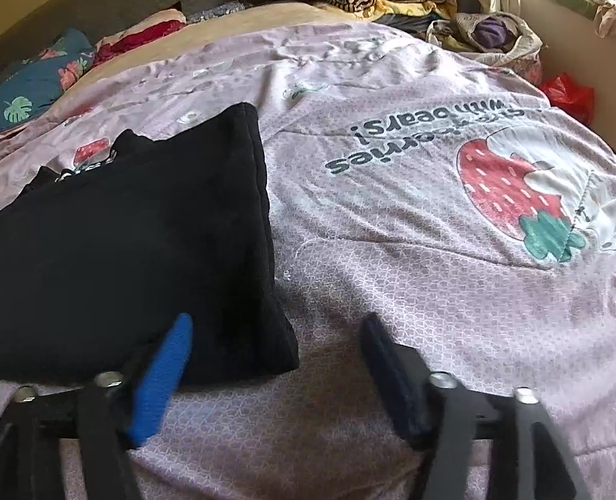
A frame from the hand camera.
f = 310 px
the surface at (371, 98)/the surface at (405, 413) farther from lens = surface at (371, 98)
point-to-point distance the surface at (507, 390)–the surface at (460, 129) (centimetres) = 21.0
line length the surface at (405, 413) to the surface at (415, 366) (centimetres) = 1.7
camera depth of the surface at (460, 129) (centimetres) = 23.0
distance camera to the surface at (492, 142) (centimetres) = 21.5
camera-to-surface at (507, 390) distance (centimetres) = 10.3
camera range to the surface at (415, 366) (centimetres) = 8.2
